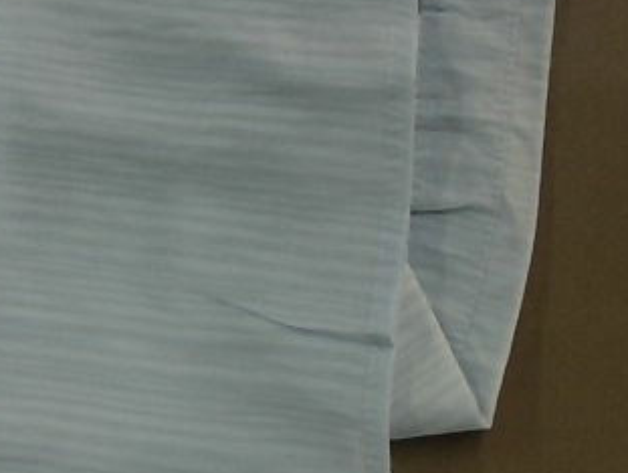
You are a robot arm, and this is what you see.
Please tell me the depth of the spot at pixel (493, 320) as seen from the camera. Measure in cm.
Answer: 28.5 centimetres
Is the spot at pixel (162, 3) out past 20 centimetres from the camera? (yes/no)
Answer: yes
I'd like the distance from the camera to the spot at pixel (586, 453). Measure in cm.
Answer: 28.4 centimetres
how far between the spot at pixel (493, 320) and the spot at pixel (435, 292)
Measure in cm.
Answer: 2.0 centimetres
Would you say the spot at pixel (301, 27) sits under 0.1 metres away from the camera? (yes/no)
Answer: no
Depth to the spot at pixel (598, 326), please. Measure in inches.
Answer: 11.1 inches
